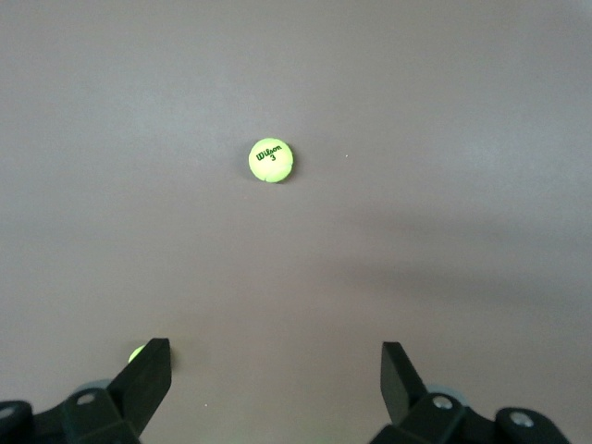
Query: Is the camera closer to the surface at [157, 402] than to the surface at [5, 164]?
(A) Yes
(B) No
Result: A
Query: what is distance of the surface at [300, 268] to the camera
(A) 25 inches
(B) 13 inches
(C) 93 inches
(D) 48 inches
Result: A
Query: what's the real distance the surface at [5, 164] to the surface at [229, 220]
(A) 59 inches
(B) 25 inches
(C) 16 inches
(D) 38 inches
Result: C
